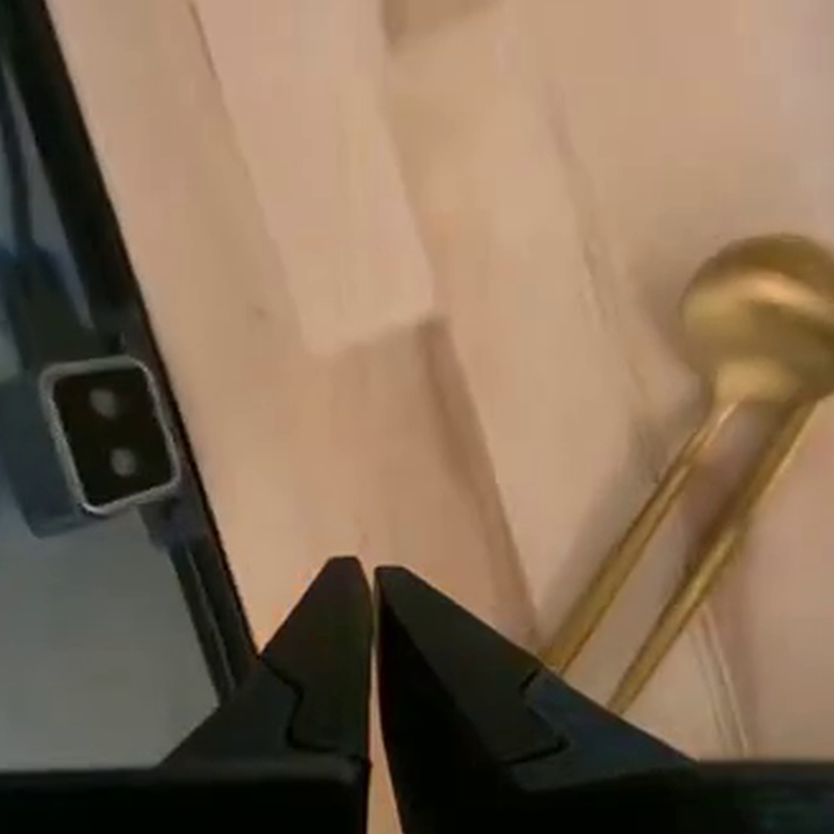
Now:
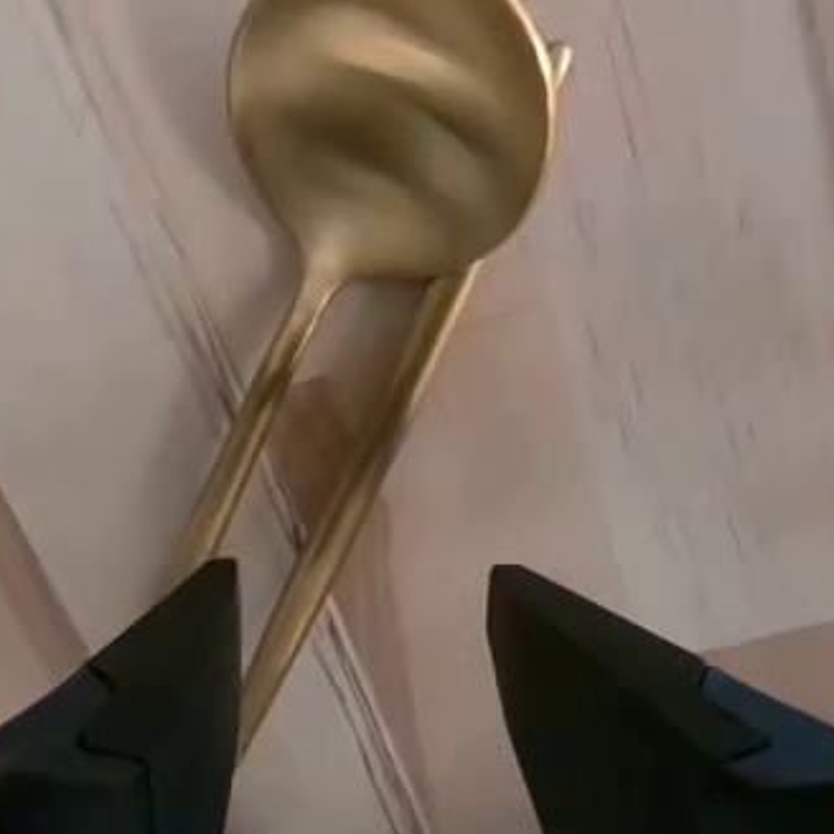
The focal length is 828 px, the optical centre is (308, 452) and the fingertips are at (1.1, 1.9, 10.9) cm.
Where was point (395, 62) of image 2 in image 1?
[782, 297]
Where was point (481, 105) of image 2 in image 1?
[833, 324]
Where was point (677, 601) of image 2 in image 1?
out of view
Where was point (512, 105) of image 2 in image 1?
out of view
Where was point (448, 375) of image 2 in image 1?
[798, 467]
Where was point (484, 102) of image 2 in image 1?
out of view
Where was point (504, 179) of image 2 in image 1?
out of view
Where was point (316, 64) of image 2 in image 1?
[741, 300]
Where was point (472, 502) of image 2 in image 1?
[811, 550]
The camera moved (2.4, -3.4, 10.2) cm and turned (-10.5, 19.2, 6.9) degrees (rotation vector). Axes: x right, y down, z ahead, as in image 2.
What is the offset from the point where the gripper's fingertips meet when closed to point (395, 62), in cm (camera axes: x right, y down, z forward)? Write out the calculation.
Match in image 1: (782, 297)
Lens distortion: small
With the camera's turn undone = (782, 297) rotated by (10.5, -19.2, -6.9) degrees = (450, 123)
Disparity in y = 123 - 62 = 61 px
Pixels from centre = 123 - 452 = -329 px
Depth = (focal length × move down - pixels from centre × move ahead) / disparity = (828 × (-3.4) - (-329) × 10.2) / 61 = (-2815.2 - (-3355.8)) / 61 = 540.6 / 61 = 8.9 cm
Right of the camera = (x - centre x) × depth / focal length = (395 - 308) × 8.9 / 828 = 0.9 cm
Down from the camera = (y - centre y) × depth / focal length = (62 - 452) × 8.9 / 828 = -4.2 cm
Offset = (right, down, depth) - fingertips = (0.9, -4.2, 8.9) - (1.1, 1.9, 10.9) = (-0.2, -6.1, -2.0) cm
Is that point where the fingertips would close? no
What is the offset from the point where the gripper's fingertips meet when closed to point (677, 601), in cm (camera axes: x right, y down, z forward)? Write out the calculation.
Match in image 1: out of view, so can't triangulate
Depth by eye ≈ 12.7 cm
Right of the camera = (x - centre x) × depth / focal length = (677 - 308) × 12.7 / 828 = 5.7 cm
Down from the camera = (y - centre y) × depth / focal length = (601 - 452) × 12.7 / 828 = 2.3 cm
Offset = (right, down, depth) - fingertips = (5.7, 2.3, 12.7) - (1.1, 1.9, 10.9) = (4.6, 0.4, 1.8) cm
Is that point where the fingertips would close? no
